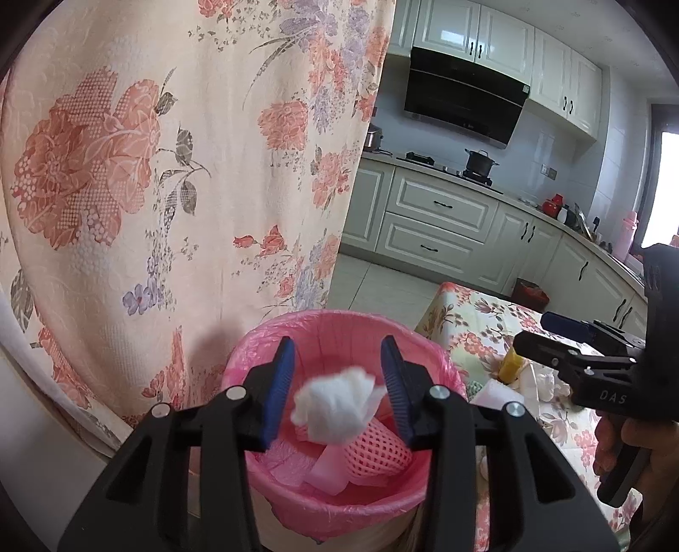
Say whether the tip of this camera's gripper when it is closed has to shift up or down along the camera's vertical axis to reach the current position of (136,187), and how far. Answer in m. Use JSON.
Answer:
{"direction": "up", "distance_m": 0.085}

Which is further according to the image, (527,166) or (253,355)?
(527,166)

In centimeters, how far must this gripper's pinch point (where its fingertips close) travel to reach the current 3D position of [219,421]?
7.7

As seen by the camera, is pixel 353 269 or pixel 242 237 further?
pixel 353 269

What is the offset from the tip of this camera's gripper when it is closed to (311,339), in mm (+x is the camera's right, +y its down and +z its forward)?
(-32, 41, 191)

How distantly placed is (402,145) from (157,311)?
2.20 m

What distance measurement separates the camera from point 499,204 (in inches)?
56.84

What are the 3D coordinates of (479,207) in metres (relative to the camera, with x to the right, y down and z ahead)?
(0.933, -0.474, 1.502)

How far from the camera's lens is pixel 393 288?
5.622 ft

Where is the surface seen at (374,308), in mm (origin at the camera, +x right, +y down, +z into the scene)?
(213, 167, 1488)

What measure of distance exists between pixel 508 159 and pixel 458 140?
0.46 metres

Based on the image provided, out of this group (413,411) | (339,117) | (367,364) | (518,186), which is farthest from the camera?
(518,186)

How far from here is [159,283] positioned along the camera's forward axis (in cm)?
15.6

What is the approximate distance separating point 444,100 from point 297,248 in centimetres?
190.6

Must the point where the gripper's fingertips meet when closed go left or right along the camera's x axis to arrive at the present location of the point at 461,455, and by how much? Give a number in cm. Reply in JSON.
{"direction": "right", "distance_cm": 3.1}

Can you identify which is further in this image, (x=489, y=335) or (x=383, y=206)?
(x=383, y=206)

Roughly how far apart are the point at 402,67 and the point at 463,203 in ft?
4.17

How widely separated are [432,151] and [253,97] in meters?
2.05

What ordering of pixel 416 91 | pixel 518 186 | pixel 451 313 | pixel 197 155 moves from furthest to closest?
pixel 518 186
pixel 416 91
pixel 451 313
pixel 197 155

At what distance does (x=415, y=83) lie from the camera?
148.2 cm

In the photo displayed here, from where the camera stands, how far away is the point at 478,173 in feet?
5.22

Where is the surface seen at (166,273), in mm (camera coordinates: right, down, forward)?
(-136, -5, 176)

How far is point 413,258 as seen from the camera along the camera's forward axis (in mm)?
1814

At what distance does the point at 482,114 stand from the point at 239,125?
6.730ft

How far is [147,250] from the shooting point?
131 mm

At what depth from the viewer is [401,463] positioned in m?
0.25

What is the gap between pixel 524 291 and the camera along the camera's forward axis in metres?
1.45
